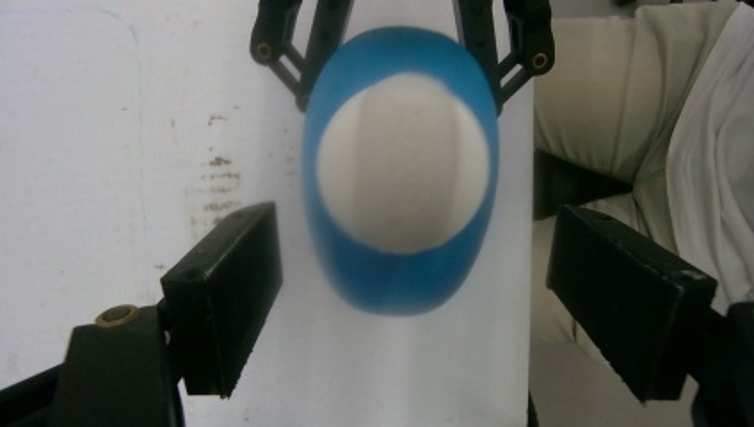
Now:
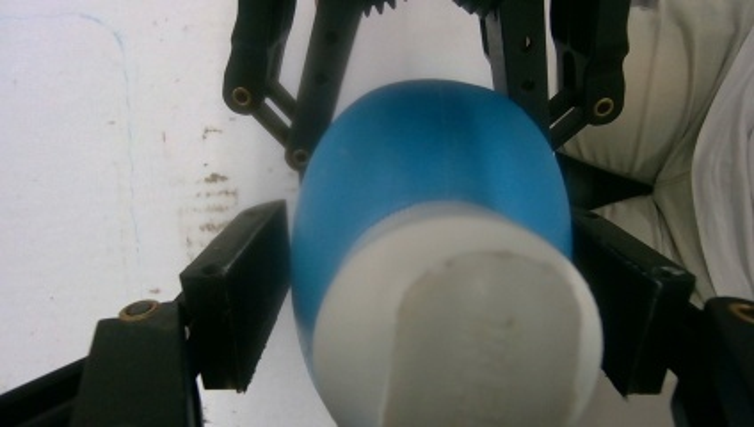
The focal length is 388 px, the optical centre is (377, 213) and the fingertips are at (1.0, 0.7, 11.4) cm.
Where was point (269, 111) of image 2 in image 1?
[283, 67]
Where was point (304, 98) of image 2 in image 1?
[311, 54]
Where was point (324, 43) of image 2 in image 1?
[328, 9]
